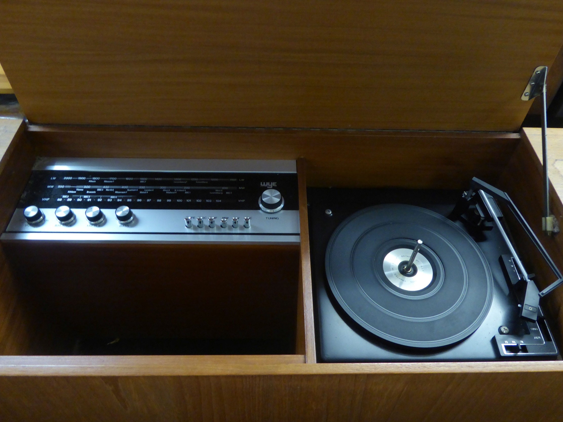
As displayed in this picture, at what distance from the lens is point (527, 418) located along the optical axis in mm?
717

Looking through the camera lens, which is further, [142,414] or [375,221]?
[375,221]

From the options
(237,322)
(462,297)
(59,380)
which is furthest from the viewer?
(237,322)

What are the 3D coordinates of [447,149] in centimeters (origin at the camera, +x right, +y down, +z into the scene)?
(39, -14, 97)

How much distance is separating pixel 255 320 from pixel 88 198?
53 centimetres

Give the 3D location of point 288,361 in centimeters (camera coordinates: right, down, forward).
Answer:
(1, 24, 65)

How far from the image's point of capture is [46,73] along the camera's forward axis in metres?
0.86

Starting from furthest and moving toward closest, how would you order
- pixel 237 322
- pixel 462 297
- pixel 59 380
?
pixel 237 322 > pixel 462 297 > pixel 59 380

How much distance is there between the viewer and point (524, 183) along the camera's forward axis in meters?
0.94

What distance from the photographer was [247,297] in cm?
106

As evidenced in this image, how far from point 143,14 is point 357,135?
0.50 metres

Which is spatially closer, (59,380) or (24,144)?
(59,380)

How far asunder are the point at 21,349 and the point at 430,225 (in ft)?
3.20

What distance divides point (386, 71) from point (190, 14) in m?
0.39

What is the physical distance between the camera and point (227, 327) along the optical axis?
1.17m

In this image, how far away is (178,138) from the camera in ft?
3.13

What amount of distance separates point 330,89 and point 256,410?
63 cm

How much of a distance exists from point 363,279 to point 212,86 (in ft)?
1.66

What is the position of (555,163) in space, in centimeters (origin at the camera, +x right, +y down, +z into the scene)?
(57, -10, 86)

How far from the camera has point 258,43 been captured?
807 mm

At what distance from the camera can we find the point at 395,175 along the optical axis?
105 centimetres

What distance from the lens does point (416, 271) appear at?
86 centimetres
